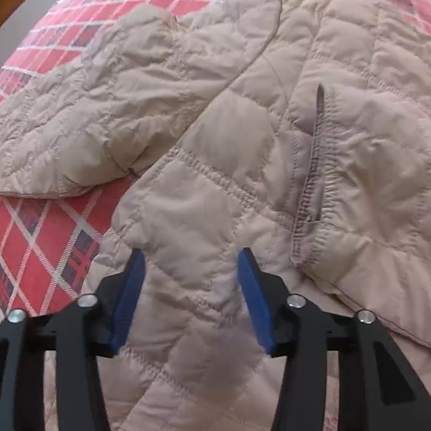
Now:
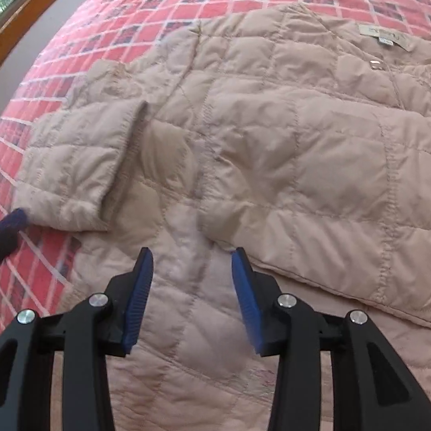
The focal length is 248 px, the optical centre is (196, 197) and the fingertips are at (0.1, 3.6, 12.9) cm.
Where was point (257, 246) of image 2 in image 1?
[365, 291]
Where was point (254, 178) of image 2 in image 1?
[374, 206]
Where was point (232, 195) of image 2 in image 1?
[355, 227]
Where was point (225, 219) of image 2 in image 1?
[343, 258]
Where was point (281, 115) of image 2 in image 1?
[415, 135]
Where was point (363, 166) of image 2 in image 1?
out of view
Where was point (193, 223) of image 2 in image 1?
[282, 249]
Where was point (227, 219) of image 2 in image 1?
[345, 258]
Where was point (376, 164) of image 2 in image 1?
out of view
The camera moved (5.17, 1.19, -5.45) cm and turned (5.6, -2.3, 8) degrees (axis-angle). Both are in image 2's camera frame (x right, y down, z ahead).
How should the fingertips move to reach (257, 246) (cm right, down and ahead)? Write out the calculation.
Match in image 1: (365, 291)
Lens distortion: too large to triangulate
Depth by eye ≈ 13.2 cm
Right of the camera ≈ 3.4 cm
Down from the camera ≈ 2.7 cm
From the fingertips = (right, down, depth) − fingertips = (3.4, 2.7, 13.2) − (0.1, 3.6, 12.9) = (3.3, -0.9, 0.3) cm
Is that point where the fingertips would close? maybe
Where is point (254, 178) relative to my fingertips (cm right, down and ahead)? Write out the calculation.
Match in image 1: (374, 206)
Lens distortion: too large to triangulate
Depth by eye ≈ 13.8 cm
Right of the camera = (x − centre x) × depth / focal length = (254 − 196) × 13.8 / 248 = 3.2 cm
Down from the camera = (y − centre y) × depth / focal length = (178 − 197) × 13.8 / 248 = -1.1 cm
From the fingertips = (right, down, depth) − fingertips = (3.2, -1.1, 13.8) − (0.1, 3.6, 12.9) = (3.1, -4.7, 0.9) cm
Is that point where the fingertips would close? no
